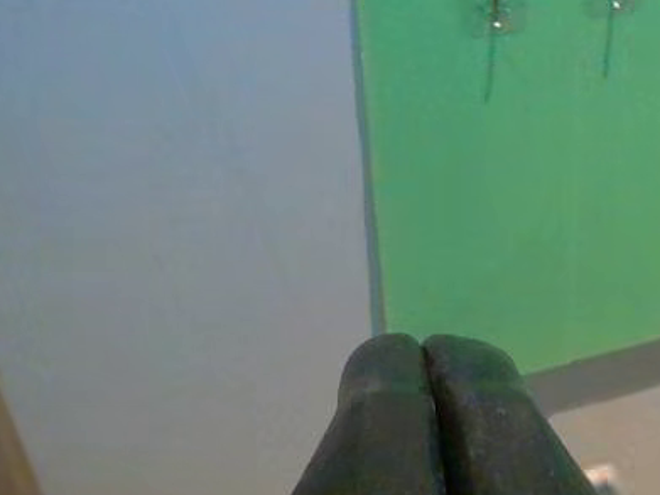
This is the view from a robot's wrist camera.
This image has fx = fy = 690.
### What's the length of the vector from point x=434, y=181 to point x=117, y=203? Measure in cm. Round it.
About 22 centimetres apart.

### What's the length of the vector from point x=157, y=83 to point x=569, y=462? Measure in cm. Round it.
About 43 centimetres apart.

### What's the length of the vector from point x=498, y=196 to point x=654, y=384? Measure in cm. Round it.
About 29 centimetres apart.

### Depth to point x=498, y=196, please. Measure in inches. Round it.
It's about 21 inches away.

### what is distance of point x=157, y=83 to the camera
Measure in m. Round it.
Roughly 0.45 metres from the viewpoint.

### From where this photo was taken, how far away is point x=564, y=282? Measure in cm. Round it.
Around 58 centimetres.

